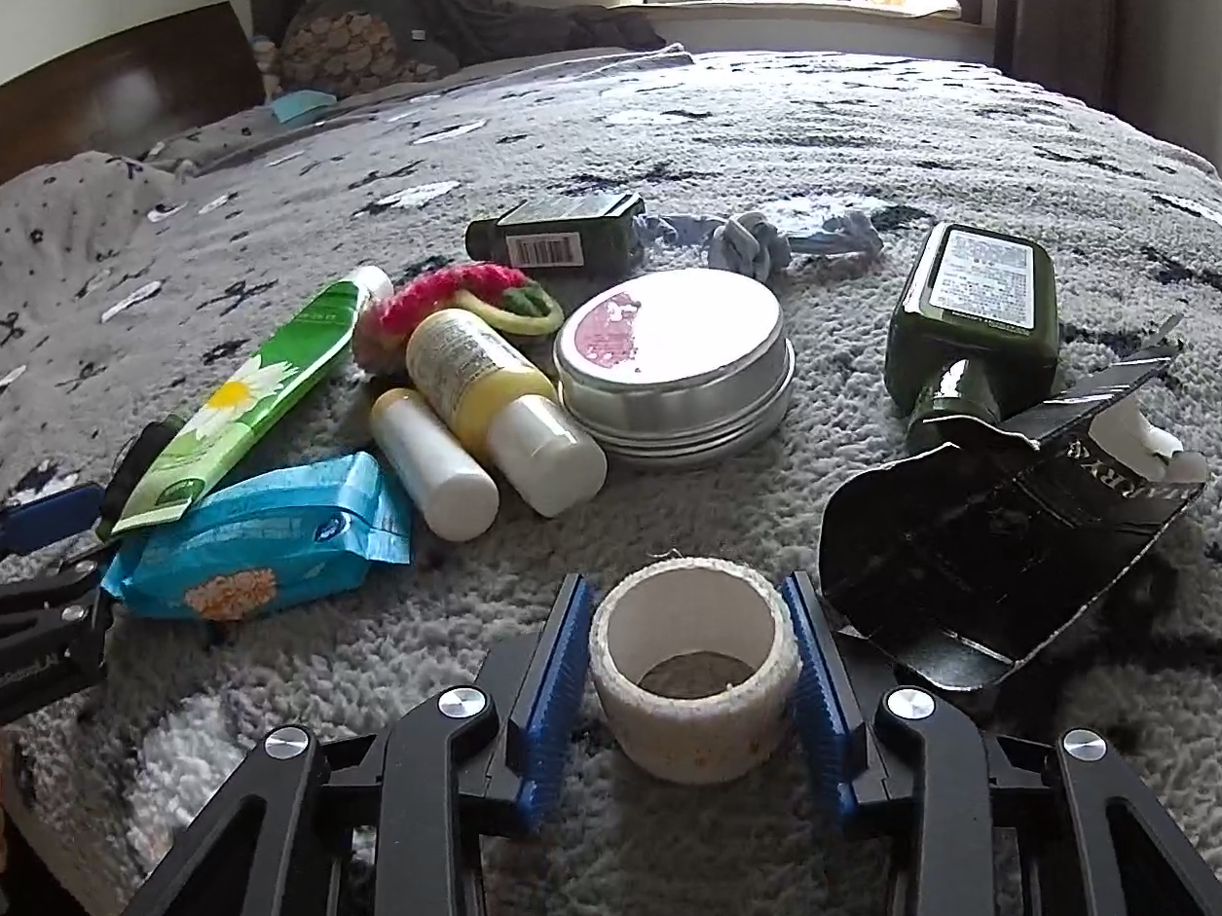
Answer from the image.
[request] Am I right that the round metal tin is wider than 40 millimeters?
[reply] yes
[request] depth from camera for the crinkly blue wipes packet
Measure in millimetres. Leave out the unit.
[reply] 119
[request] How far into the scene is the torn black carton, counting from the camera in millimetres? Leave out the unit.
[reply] 115
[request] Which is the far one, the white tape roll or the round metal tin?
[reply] round metal tin
